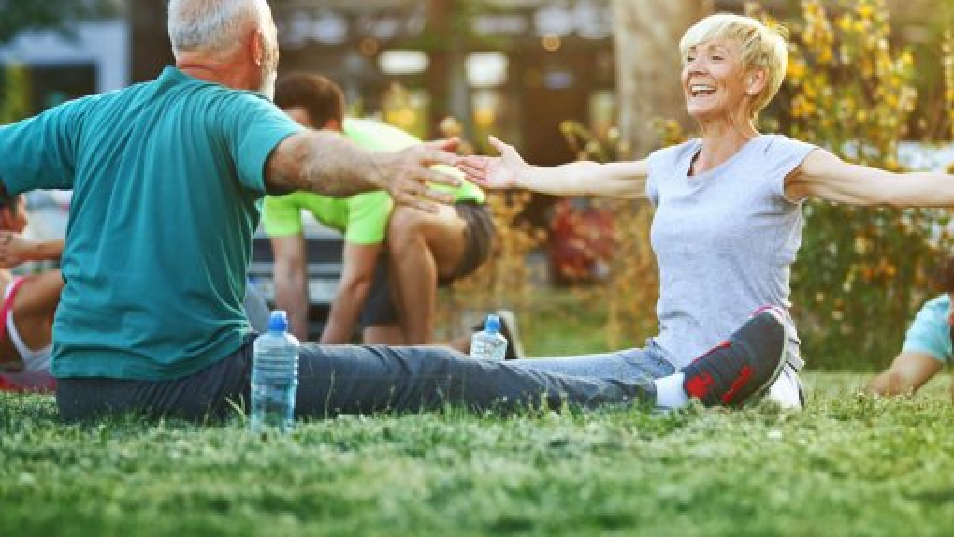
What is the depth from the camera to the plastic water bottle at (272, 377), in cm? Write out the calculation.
Edge pixels: (279, 310), (271, 427)
Real size parallel to the image plane: about 34.6 cm
Apparent size = sqrt((279 - 271)^2 + (427 - 310)^2) = 117 px
Focal length: about 1790 px
Distance from the camera = focal length * real size / apparent size = 1790 * 34.6 / 117 = 529.4 cm
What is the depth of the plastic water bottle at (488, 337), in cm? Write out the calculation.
Edge pixels: (491, 313), (491, 361)
Real size parallel to the image plane: about 19.3 cm
Apparent size = 361 - 313 = 48 px
Distance from the camera = focal length * real size / apparent size = 1790 * 19.3 / 48 = 719.7 cm
